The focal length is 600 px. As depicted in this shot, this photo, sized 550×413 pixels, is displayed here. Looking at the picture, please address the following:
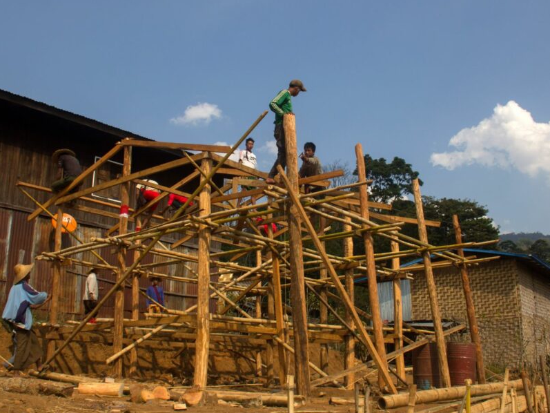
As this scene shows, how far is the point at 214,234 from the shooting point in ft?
30.6

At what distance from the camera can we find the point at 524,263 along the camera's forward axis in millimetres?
21201

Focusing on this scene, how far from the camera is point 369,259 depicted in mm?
9552

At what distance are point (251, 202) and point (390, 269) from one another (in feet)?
9.95

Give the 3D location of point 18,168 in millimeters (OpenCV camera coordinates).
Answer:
(-6759, -1007, 15695)

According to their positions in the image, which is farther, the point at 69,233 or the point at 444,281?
the point at 444,281

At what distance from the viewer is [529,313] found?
21081mm

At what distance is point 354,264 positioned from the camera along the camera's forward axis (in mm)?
11048

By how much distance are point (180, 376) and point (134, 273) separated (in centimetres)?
258

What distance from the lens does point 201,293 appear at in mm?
8435

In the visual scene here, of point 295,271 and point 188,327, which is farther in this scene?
point 188,327

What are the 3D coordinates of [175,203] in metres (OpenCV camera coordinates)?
(-2.07, -0.06, 12.48)

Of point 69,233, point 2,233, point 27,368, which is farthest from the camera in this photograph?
point 2,233

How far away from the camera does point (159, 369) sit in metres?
11.9

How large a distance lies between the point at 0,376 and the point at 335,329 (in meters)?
5.90

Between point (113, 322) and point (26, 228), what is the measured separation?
620 cm

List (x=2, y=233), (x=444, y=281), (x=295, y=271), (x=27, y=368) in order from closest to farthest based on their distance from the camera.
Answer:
1. (x=295, y=271)
2. (x=27, y=368)
3. (x=2, y=233)
4. (x=444, y=281)

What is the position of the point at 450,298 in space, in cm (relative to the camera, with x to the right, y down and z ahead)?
(629, 329, 2174)

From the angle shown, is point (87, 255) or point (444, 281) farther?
point (444, 281)

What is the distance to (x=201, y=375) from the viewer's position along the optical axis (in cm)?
796

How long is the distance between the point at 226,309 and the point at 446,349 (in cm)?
463

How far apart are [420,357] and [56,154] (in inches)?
311

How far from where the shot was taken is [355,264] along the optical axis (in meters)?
11.0
